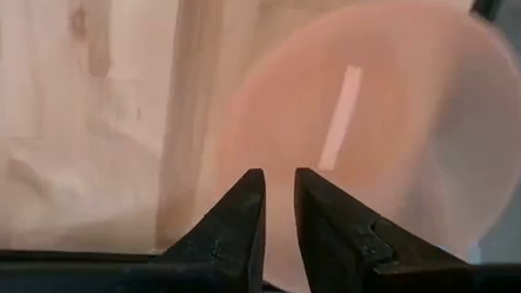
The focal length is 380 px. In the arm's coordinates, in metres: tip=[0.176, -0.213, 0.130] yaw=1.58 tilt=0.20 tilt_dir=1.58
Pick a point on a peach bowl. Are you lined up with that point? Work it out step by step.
Peach bowl: pixel (383, 131)
Where the gripper would land: (219, 80)
Gap right in the picture ≈ 0.114 m
Gap up in the picture ≈ -0.042 m
Picture right, in the arm's axes = (cos(yaw), sin(yaw)) = (cos(1.58), sin(1.58)) = (-0.009, 1.000)
Picture up, in the arm's axes = (-sin(yaw), cos(yaw)) = (-1.000, -0.009)
Move = gap right × picture right + gap up × picture up = 0.114 × (-0.009, 1.000) + (-0.042) × (-1.000, -0.009) = (0.041, 0.114) m
Goal = tip + move = (0.176, -0.213) + (0.041, 0.114) = (0.217, -0.099) m
Length of the move = √(0.041² + 0.114²) = 0.121 m
Lined up (within 0.02 m)? 0.121 ≥ 0.02, so no
